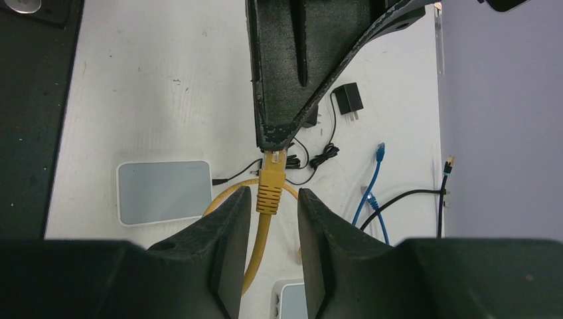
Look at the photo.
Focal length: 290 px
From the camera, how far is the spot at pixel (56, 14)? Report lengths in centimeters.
The estimated depth of the spot at pixel (56, 14) from the camera is 30.4 cm.
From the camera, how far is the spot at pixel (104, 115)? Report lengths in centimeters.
The estimated depth of the spot at pixel (104, 115) from the camera is 32.0 cm.
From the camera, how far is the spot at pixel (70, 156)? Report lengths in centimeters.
The estimated depth of the spot at pixel (70, 156) from the camera is 30.0 cm.
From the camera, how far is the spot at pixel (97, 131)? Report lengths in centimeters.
The estimated depth of the spot at pixel (97, 131) from the camera is 31.5 cm.
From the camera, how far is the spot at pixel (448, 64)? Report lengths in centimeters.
The estimated depth of the spot at pixel (448, 64) from the camera is 71.9 cm.
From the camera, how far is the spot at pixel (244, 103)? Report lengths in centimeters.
The estimated depth of the spot at pixel (244, 103) from the camera is 41.4 cm.
